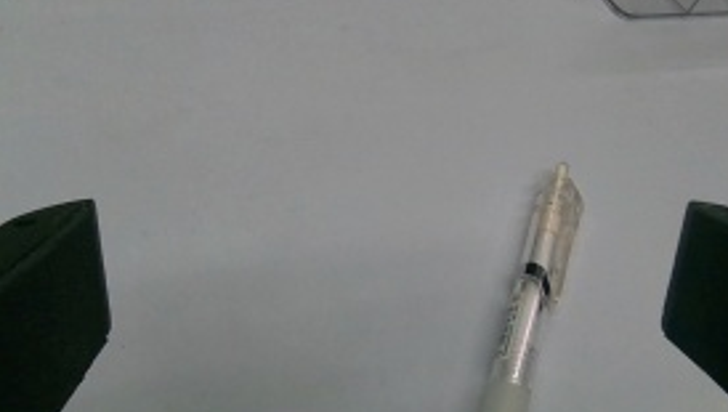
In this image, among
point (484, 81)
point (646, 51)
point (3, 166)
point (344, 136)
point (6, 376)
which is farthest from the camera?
point (646, 51)

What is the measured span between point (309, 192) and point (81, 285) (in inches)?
4.69

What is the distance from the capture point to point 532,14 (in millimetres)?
292

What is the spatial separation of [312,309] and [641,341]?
0.106 m

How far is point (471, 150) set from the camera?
0.224 meters

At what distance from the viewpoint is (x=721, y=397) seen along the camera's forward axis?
0.179 meters

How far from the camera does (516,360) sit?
0.166 metres

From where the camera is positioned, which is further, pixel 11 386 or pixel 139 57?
pixel 139 57

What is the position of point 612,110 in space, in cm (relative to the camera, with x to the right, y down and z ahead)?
(10.9, -4.2, 25.7)

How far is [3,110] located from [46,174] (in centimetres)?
3.3

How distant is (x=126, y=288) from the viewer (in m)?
0.163

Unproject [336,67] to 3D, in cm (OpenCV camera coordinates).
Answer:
(-1.2, -5.7, 23.9)

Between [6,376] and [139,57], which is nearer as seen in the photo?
[6,376]

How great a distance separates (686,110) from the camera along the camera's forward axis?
0.877 feet

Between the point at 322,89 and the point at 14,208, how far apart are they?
11.7cm

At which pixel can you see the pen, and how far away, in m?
(530, 336), 0.172 m

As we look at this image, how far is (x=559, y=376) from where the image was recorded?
0.566 ft

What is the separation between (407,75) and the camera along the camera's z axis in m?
0.245
